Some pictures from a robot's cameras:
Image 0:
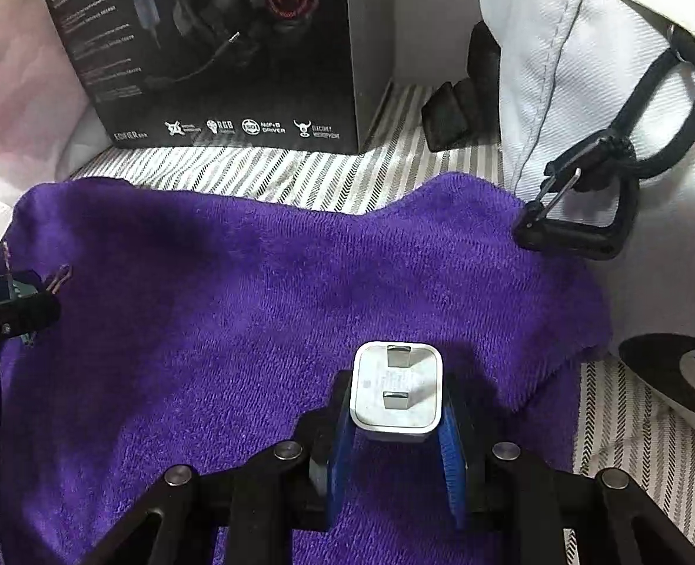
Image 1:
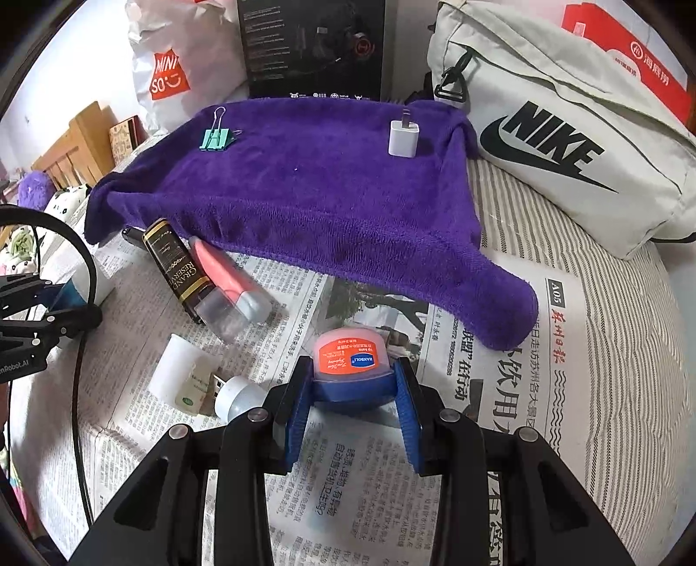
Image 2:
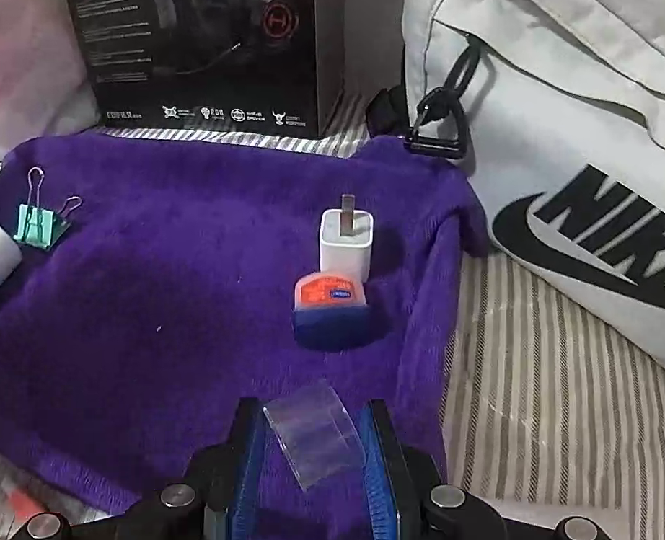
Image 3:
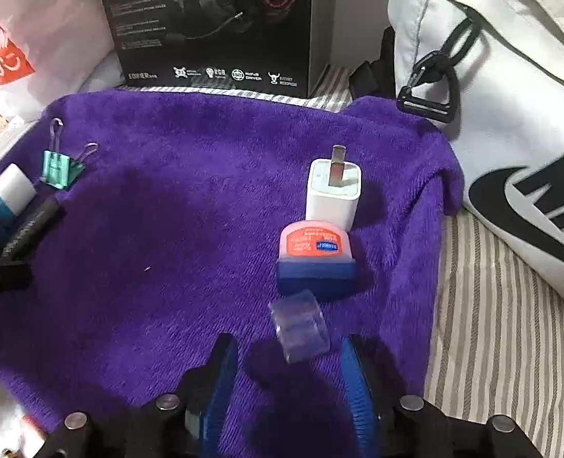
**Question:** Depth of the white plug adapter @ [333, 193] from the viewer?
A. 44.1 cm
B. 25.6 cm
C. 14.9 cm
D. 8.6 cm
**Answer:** C

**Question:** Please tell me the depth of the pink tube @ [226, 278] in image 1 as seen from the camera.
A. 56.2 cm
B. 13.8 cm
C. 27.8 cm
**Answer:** B

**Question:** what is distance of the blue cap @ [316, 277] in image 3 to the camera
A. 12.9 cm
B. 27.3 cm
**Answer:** A

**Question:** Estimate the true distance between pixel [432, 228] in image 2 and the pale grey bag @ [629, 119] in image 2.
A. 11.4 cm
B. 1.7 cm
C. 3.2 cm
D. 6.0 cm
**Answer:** A

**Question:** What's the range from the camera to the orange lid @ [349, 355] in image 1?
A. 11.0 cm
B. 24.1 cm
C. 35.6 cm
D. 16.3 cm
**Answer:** A

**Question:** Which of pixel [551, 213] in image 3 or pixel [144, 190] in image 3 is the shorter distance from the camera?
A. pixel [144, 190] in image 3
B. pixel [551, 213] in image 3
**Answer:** B

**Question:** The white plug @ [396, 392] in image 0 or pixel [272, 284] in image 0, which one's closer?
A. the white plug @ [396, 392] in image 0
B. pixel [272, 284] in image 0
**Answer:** A

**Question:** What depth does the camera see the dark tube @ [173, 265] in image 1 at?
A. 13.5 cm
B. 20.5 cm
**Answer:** A

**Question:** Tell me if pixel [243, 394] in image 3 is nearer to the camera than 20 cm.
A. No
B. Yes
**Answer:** B

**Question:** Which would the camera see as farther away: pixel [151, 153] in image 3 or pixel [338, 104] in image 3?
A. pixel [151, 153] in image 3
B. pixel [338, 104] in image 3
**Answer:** B

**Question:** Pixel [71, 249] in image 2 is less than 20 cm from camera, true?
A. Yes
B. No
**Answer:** B

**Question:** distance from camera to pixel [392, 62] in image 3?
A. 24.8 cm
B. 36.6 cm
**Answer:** A

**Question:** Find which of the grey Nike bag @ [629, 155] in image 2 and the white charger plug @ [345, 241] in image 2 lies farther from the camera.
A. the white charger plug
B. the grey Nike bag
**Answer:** A

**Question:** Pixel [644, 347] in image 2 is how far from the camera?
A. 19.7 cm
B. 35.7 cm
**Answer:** A

